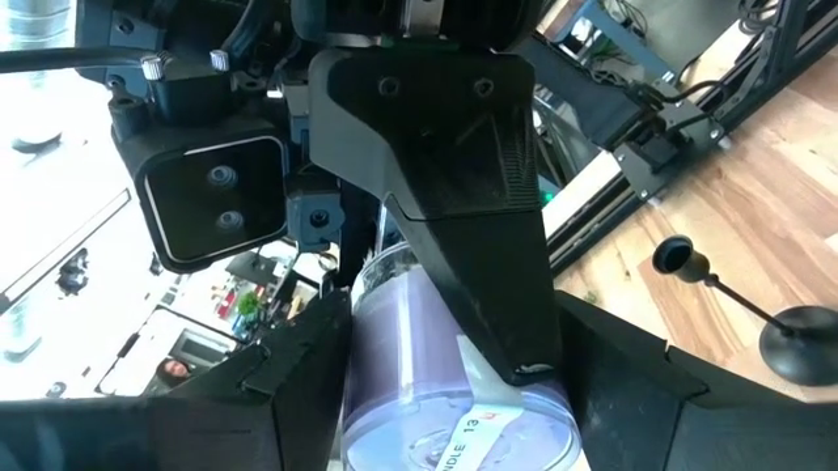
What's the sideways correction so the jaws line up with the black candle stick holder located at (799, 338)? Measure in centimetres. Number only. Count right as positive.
30.6

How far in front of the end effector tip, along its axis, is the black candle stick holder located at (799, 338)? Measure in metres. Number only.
0.208

